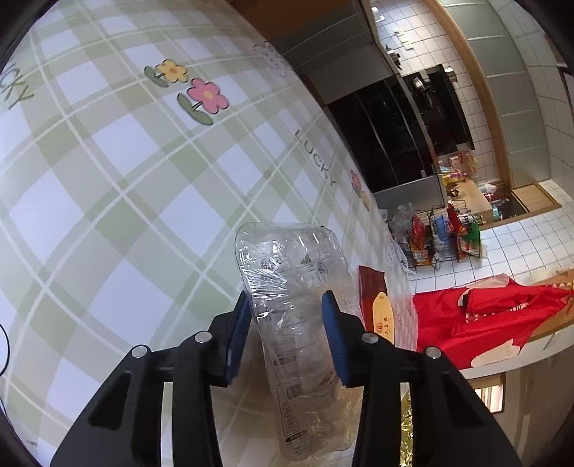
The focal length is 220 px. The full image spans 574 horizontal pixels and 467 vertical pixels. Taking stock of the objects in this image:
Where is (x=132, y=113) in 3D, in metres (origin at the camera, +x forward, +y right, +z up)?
(0.097, -0.096, 0.079)

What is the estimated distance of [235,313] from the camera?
9.7 centimetres

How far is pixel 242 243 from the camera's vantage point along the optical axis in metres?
0.144

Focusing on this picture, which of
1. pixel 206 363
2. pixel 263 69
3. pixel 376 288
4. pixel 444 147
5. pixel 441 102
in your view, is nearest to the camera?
pixel 206 363

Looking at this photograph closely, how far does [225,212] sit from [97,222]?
3.32 inches

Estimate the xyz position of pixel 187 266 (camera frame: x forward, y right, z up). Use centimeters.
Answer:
(11.6, -5.5, -1.5)

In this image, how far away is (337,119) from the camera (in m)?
1.692

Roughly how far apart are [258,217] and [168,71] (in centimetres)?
14.5

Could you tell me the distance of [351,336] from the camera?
80mm

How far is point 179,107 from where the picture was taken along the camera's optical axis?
126 millimetres

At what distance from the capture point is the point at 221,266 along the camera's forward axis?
13.4 centimetres

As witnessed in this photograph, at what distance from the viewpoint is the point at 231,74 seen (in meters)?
0.176

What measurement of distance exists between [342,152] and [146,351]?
15.48 inches

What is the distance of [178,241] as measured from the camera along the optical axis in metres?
0.114

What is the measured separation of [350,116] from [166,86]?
1886 mm

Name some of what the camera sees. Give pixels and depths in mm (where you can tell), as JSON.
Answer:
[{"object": "crushed clear plastic bottle", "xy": [298, 323]}, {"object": "checked tablecloth", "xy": [125, 161], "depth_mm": 94}]

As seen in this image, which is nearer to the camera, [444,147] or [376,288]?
[376,288]

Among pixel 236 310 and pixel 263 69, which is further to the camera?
pixel 263 69
